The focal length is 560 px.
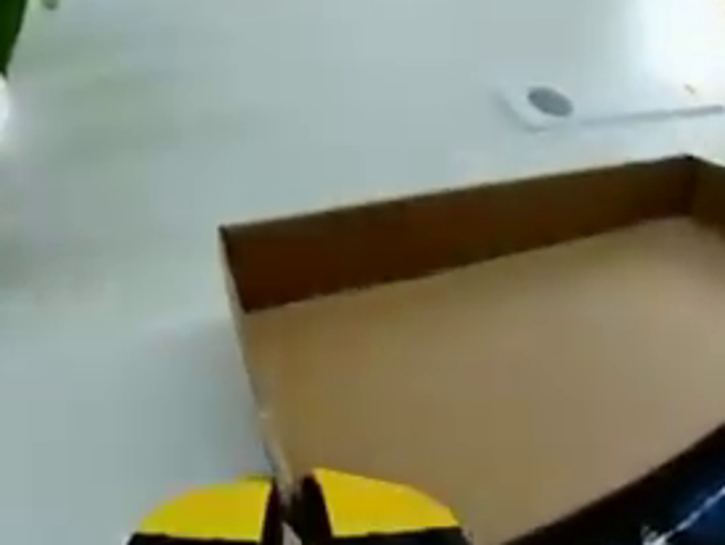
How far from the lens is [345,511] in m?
0.091

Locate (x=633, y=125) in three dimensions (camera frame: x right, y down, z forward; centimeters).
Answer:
(23.9, -12.1, 43.6)

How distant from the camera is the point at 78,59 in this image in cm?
41.6

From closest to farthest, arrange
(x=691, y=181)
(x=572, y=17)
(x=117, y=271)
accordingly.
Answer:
(x=117, y=271)
(x=691, y=181)
(x=572, y=17)

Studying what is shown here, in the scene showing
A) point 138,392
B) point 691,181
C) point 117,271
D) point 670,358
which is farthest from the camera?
point 691,181

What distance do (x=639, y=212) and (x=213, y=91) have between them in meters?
0.311

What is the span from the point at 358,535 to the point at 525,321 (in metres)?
0.162

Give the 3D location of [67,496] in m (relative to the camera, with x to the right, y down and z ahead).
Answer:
(-0.121, 0.098, 0.200)

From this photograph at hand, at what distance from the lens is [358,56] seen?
0.450 m

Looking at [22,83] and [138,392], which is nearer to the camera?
[138,392]

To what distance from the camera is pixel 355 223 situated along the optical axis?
248 mm

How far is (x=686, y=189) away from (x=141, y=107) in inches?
15.04

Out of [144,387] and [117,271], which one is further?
[117,271]

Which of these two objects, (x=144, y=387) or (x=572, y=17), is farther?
(x=572, y=17)

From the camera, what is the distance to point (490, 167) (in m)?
0.370

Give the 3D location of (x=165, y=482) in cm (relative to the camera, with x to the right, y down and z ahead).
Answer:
(-8.0, 9.0, 21.4)

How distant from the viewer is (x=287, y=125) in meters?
0.376

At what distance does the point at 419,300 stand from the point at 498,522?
0.123 meters

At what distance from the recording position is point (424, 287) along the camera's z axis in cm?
26.0

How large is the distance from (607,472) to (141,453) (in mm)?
182

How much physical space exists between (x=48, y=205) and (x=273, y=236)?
0.169 m

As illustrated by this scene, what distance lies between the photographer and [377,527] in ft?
0.283

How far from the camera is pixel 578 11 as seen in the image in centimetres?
59.4
